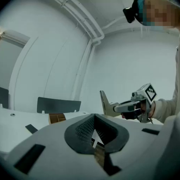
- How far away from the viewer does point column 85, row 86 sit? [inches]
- About 51.9 inches
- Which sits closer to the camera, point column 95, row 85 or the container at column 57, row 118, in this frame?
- The container at column 57, row 118
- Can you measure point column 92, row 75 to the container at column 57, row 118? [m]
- About 1.198 meters
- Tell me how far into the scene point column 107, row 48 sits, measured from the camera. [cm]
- About 130.3 centimeters
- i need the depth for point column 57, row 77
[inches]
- About 33.8 inches
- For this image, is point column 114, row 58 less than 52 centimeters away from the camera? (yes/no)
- No
